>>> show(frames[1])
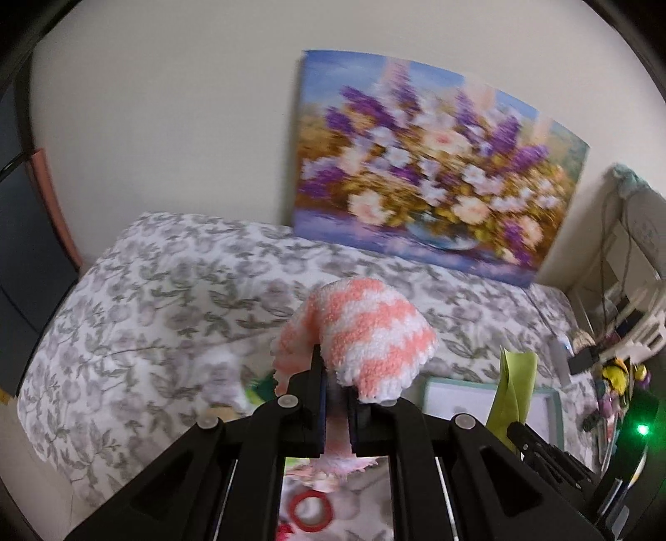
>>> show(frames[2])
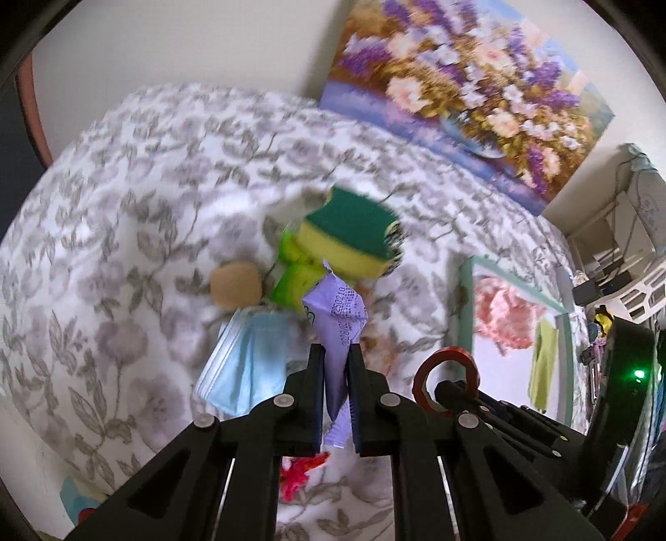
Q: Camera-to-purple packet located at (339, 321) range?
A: 0.119 metres from the camera.
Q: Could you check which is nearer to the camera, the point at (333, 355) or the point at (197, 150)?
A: The point at (333, 355) is closer to the camera.
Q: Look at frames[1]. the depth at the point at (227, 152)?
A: The point at (227, 152) sits about 0.488 metres away.
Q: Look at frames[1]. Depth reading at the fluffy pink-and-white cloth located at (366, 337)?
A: Around 0.094 metres.
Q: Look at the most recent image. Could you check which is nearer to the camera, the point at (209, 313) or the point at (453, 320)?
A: The point at (209, 313) is closer.
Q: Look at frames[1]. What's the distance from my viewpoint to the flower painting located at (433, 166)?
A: It's about 0.400 metres away.
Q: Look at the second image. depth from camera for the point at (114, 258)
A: Depth: 0.210 metres.
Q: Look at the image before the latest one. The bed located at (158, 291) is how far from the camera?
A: That's 0.415 metres.
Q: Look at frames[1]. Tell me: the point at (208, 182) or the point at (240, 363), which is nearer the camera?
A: The point at (240, 363).
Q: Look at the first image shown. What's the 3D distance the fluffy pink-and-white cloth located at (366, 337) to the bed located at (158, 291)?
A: About 0.476 metres, straight-line.
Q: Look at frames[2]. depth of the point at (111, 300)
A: Its depth is about 0.193 metres.
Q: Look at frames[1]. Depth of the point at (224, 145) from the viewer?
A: Close to 0.476 metres.
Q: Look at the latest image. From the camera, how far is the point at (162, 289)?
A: Close to 0.216 metres.
